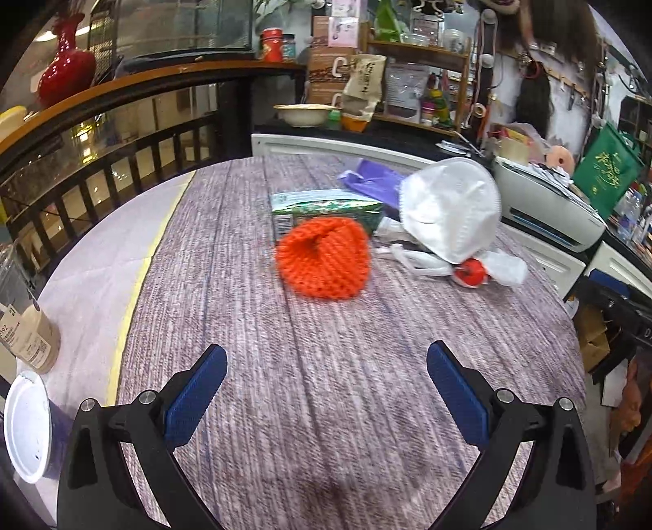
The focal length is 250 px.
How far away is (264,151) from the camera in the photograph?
77.1cm

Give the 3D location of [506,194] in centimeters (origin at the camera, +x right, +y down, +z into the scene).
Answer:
(47.1, -20.7, 51.0)

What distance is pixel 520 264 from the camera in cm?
19.2

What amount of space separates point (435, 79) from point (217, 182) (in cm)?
79.6

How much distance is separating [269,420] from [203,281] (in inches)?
5.96

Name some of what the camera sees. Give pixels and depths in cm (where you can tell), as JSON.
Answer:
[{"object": "green packet", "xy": [326, 208], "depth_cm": 25.3}, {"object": "white face mask", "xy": [451, 208], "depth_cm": 21.6}, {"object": "orange foam net", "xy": [324, 259]}, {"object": "railing", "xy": [101, 172]}, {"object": "bottle", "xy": [30, 339]}, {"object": "lidded cup", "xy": [27, 424]}]

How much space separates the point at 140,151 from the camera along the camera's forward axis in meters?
0.838

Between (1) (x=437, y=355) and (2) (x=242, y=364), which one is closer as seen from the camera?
(1) (x=437, y=355)

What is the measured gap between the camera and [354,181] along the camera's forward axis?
0.277m

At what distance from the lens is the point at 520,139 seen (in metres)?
0.515

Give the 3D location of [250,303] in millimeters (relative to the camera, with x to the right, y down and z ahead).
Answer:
(-67, 26, 211)

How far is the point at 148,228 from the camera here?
0.301 meters

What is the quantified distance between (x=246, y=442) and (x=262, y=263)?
0.173 metres

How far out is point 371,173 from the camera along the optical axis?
0.322 meters

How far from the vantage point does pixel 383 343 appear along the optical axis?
18.7 cm

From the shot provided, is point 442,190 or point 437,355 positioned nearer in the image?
point 437,355

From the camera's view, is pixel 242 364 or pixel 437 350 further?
pixel 242 364

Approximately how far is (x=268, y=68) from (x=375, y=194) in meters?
0.845
